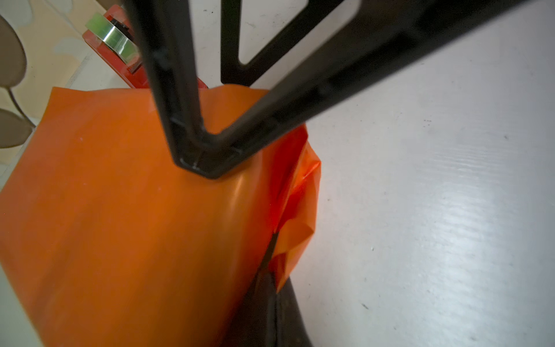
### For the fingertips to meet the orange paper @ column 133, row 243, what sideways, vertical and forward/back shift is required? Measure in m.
0.067 left / 0.019 up / 0.007 forward

